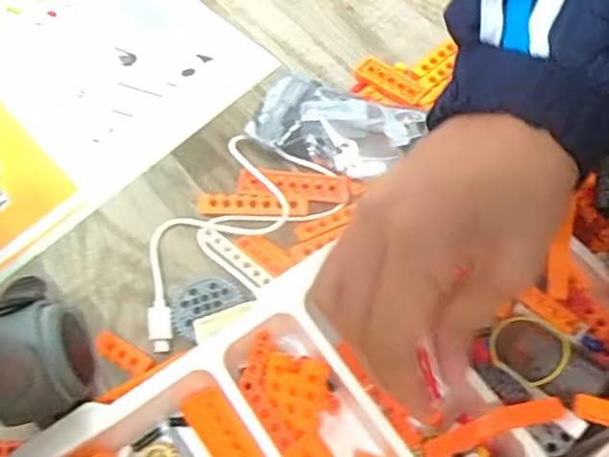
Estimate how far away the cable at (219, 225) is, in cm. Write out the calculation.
Edge pixels: (153, 349), (336, 174)
Real span ~ 14.3 cm
Span in the image = sqrt((336 - 153)**2 + (349 - 174)**2) = 253 px
Focal length ~ 620 px
Distance = focal length * real span / span in the image = 620 * 14.3 / 253 = 35.0 cm
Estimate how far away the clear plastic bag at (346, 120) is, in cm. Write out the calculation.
Edge pixels: (260, 105), (408, 149)
Real span ~ 9.5 cm
Span in the image = sqrt((408 - 260)**2 + (149 - 105)**2) = 154 px
Distance = focal length * real span / span in the image = 620 * 9.5 / 154 = 38.2 cm
